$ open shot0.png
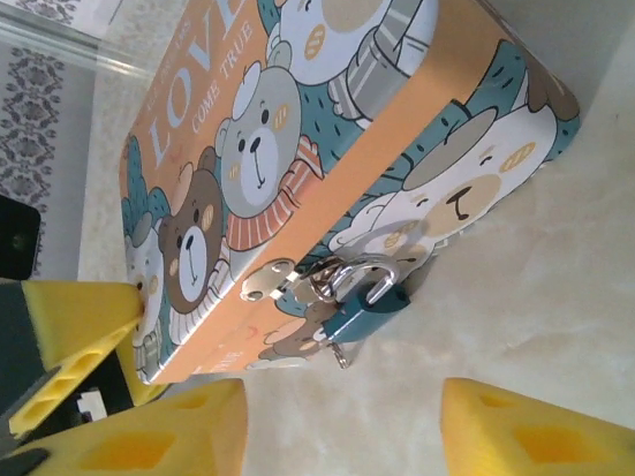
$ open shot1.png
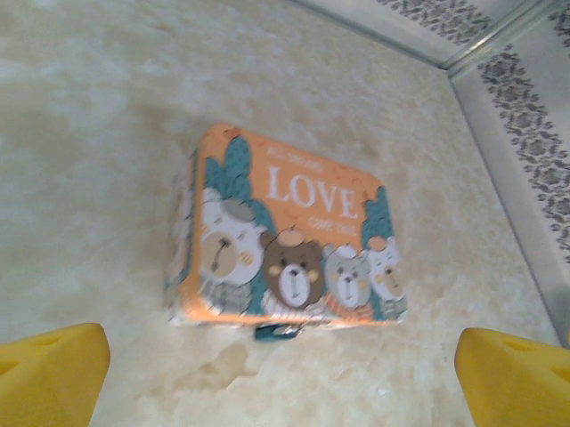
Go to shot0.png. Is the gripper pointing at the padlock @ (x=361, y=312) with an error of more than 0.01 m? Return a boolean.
true
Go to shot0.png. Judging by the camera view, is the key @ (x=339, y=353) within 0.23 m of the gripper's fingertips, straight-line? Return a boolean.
true
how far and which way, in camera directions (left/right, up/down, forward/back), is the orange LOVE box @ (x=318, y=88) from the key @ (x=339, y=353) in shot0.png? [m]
left: 0.005 m; up: 0.087 m; back: 0.090 m
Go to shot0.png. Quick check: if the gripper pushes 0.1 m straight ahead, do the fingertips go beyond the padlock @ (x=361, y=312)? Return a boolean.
true
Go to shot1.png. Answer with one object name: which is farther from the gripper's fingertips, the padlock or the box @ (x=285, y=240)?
the padlock
